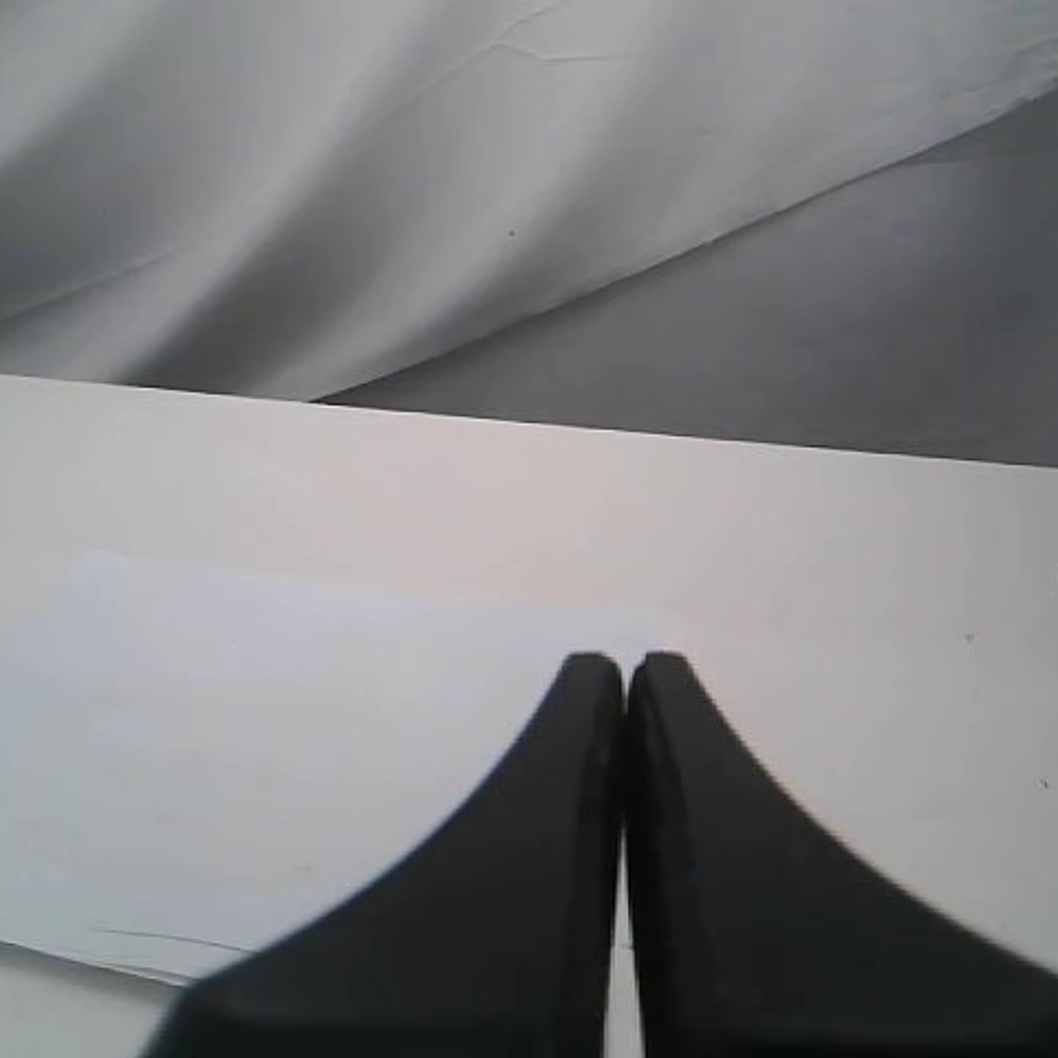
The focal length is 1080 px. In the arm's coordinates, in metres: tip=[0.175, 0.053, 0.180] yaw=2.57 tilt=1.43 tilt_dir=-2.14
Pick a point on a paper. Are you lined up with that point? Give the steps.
Paper: at (192, 754)
Where the gripper would land if it went straight down: below the image
Offset right in the image ≈ -0.172 m
Offset up in the image ≈ 0.245 m
Image right, in the arm's axes = (cos(yaw), sin(yaw)) = (cos(2.57), sin(2.57)) = (-0.841, 0.541)
Image up, in the arm's axes = (-sin(yaw), cos(yaw)) = (-0.541, -0.841)
Move = offset right * image right + offset up * image up = -0.172 * (-0.841, 0.541) + 0.245 * (-0.541, -0.841) = (0.012, -0.299) m
Target = tip + move = (0.175, 0.053) + (0.012, -0.299) = (0.187, -0.246) m
Length of the move = sqrt(0.012^2 + (-0.299)^2) = 0.299 m
Lined up (within 0.02 m)? 0.299 >= 0.02, so no
